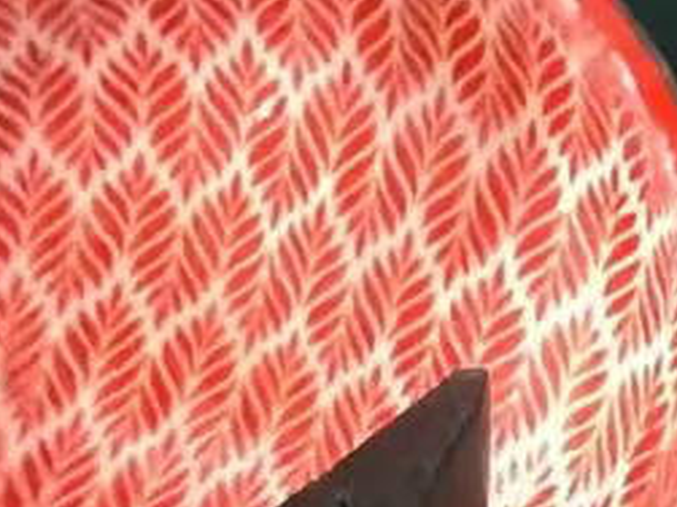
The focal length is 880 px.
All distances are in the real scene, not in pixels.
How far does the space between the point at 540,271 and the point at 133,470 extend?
0.233 feet

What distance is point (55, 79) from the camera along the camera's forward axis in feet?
0.437

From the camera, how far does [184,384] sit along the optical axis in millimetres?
142

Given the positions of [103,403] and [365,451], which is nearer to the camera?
[365,451]

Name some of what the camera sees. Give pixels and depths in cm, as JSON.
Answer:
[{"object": "red bowl", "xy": [244, 206], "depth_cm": 13.5}]

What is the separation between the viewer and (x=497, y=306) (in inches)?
4.71

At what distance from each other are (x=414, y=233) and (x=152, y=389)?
0.048m

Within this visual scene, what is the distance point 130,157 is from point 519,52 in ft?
0.199

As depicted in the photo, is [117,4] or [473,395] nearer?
[473,395]

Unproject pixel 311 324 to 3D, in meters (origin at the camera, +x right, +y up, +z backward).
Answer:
(-0.003, -0.011, -0.135)

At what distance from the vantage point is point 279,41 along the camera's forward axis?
0.409ft

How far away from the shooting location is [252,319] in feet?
0.454

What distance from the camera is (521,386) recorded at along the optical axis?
11.7cm

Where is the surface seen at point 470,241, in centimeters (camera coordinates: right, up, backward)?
(1.9, 0.2, -12.1)

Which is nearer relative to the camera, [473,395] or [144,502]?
[473,395]

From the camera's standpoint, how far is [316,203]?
0.131m

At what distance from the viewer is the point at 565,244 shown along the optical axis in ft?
0.366

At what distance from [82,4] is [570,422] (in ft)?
0.279
